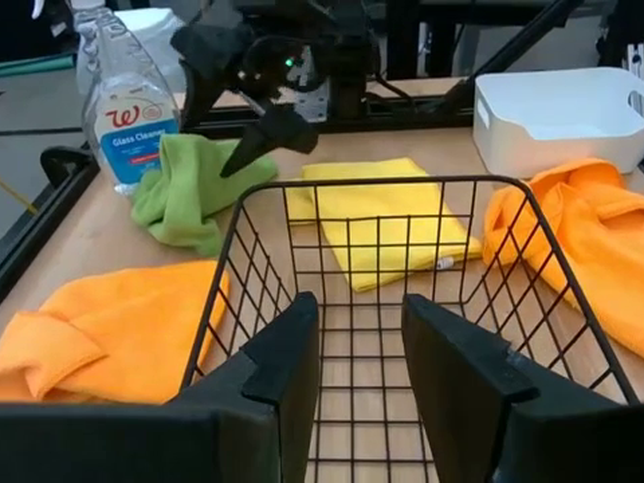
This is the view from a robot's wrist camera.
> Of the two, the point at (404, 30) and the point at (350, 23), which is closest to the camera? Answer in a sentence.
Depth-wise, of the point at (404, 30) and the point at (350, 23), the nearer is the point at (350, 23).
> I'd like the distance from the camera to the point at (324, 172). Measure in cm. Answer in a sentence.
The point at (324, 172) lies at roughly 55.5 cm from the camera.
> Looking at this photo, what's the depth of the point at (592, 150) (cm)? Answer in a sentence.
The camera is separated from the point at (592, 150) by 50.6 cm.
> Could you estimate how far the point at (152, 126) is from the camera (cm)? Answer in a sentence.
In camera coordinates, the point at (152, 126) has a depth of 54.5 cm.
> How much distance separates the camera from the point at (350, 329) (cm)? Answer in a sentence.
From the lens, the point at (350, 329) is about 40.1 cm away.
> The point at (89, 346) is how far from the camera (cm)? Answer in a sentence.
The point at (89, 346) appears at a camera distance of 33.4 cm.
